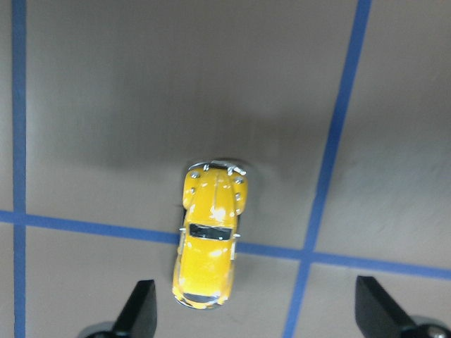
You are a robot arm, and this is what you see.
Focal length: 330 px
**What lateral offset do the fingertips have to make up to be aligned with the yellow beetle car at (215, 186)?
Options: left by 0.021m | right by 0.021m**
left by 0.021m

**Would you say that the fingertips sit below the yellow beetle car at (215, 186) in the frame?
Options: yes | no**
yes

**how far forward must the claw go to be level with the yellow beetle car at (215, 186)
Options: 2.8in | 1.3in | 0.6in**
2.8in

